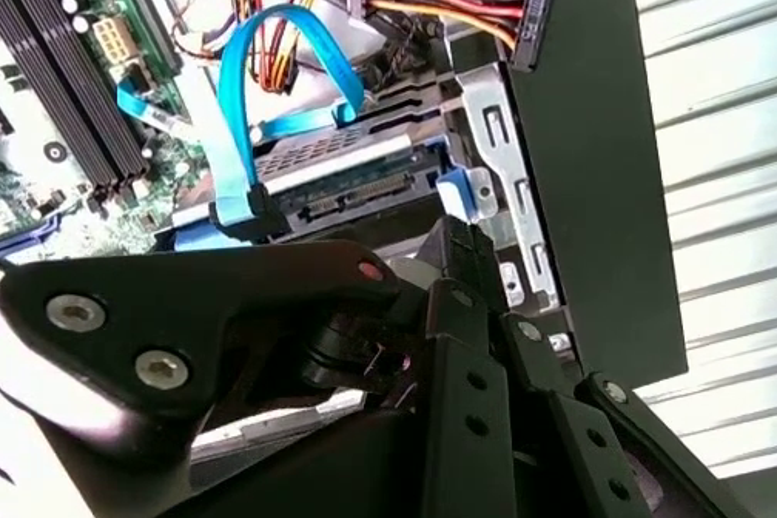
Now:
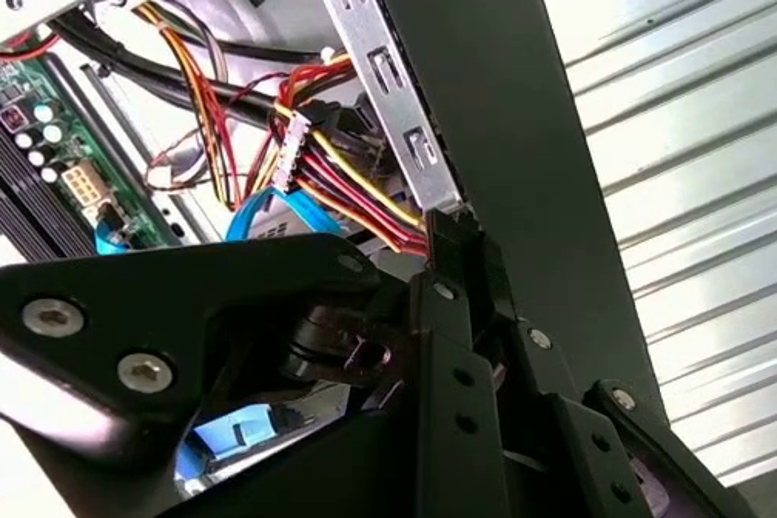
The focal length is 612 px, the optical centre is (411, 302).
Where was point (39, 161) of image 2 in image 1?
[72, 8]
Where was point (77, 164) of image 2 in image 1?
[110, 17]
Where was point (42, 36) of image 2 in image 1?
out of view
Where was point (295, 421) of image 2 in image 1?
hidden
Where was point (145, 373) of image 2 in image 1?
on the gripper
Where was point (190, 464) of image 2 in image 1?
hidden
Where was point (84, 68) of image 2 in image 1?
out of view
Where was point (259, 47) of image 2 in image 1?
out of view
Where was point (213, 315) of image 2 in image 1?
on the gripper
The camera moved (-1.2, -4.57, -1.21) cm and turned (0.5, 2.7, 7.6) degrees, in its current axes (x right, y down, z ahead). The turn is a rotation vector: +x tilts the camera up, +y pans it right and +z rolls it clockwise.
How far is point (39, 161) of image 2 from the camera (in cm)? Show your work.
Same point in image 1: (72, 8)
Lens distortion: small
Without the rotation = (72, 8) rotated by (-0.5, -2.7, -7.6) degrees = (-2, 56)
Shift in y = 56 - 161 = -105 px
Pixels from centre = 56 - 302 = -246 px
Depth = (focal length * move down - pixels from centre * move ahead) / shift = (612 * (-4.57) - (-246) * (-1.21)) / (-105) = (-2796.84 - 297.66) / (-105) = -3094.5 / (-105) = 29.5 cm
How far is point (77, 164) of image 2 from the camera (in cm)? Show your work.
Same point in image 1: (110, 17)
Lens distortion: small
Without the rotation = (110, 17) rotated by (-0.5, -2.7, -7.6) degrees = (39, 61)
Shift in y = 61 - 164 = -103 px
Pixels from centre = 61 - 302 = -241 px
Depth = (focal length * move down - pixels from centre * move ahead) / shift = (612 * (-4.57) - (-241) * (-1.21)) / (-103) = (-2796.84 - 291.61) / (-103) = -3088.45 / (-103) = 30.0 cm
